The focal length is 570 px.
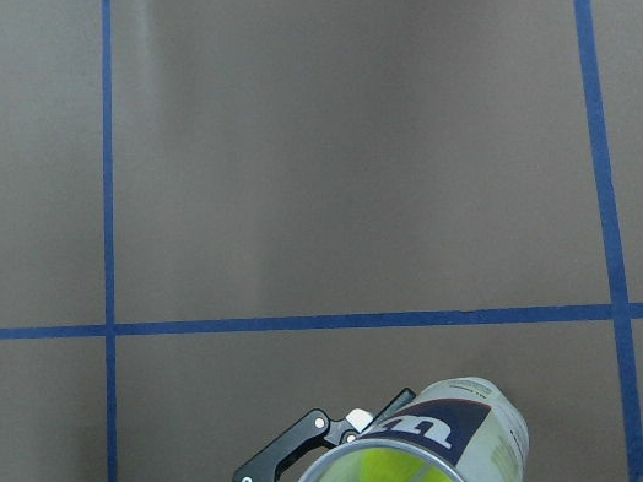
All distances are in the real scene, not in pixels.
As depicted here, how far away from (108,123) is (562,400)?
1.423 feet

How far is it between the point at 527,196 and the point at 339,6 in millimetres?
207

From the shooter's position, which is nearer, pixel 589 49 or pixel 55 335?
pixel 589 49

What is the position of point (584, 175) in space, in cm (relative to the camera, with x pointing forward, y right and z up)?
(37.2, 17.3, 4.3)

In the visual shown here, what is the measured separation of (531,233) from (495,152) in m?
0.06

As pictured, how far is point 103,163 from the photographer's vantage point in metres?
0.51

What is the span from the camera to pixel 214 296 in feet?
1.52

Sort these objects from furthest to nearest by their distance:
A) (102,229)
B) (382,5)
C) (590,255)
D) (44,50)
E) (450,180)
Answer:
(44,50) → (102,229) → (382,5) → (450,180) → (590,255)

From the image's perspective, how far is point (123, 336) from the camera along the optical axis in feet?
1.61

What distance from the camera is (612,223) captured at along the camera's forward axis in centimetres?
36.4

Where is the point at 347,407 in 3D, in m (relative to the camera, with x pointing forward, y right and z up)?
(0.416, 0.019, -0.122)

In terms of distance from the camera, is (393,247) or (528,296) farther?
(393,247)

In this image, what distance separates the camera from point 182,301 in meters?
0.47

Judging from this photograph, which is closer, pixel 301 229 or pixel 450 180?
pixel 450 180

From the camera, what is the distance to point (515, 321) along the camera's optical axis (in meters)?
0.38

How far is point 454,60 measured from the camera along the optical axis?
409mm

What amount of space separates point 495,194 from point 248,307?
0.677 ft

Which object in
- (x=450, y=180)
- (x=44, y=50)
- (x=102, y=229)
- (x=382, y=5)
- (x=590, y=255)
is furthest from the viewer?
(x=44, y=50)

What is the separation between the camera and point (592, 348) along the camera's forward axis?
1.191 feet

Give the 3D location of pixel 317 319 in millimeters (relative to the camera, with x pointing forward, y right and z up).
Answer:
(430, -3, -60)

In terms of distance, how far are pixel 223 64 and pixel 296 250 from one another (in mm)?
172

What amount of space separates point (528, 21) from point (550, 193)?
122 mm

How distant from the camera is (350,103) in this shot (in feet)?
1.42
